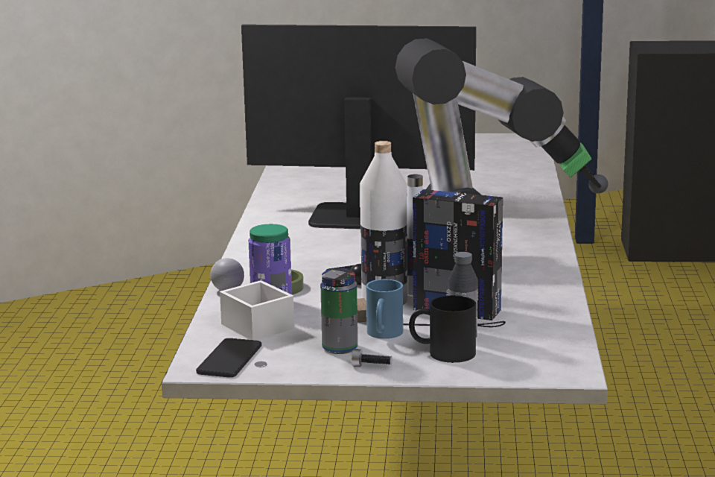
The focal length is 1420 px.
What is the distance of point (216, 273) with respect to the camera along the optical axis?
2.759 metres

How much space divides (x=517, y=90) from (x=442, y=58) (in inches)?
7.96

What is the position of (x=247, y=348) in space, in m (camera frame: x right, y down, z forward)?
(-0.193, 0.193, 2.499)

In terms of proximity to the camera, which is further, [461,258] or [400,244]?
[400,244]

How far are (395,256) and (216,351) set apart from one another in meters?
0.400

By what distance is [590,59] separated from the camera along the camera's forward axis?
212.25 inches

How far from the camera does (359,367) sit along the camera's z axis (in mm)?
2435

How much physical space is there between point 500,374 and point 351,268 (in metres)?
0.510

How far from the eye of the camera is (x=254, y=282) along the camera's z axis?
105.39 inches

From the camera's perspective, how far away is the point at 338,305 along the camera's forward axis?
245.4 cm

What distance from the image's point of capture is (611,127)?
620.6cm

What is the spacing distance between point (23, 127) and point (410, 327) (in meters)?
2.853

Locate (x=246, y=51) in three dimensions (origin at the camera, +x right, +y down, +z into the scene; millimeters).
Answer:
(-246, -412, 3146)

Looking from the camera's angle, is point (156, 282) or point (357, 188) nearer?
point (357, 188)

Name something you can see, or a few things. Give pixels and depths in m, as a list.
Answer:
- box (451, 235): 2.604 m
- monitor (338, 101): 3.152 m

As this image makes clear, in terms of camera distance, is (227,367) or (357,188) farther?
(357,188)

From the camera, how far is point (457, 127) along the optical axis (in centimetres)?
279.3

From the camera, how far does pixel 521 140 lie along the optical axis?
3867 mm
